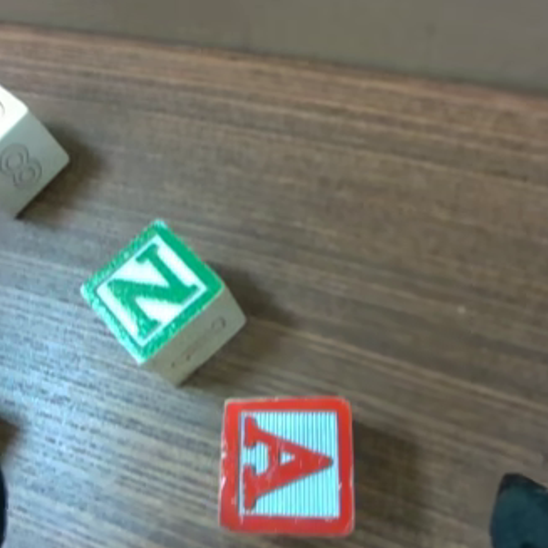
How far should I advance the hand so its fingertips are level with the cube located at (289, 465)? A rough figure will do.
1 inch

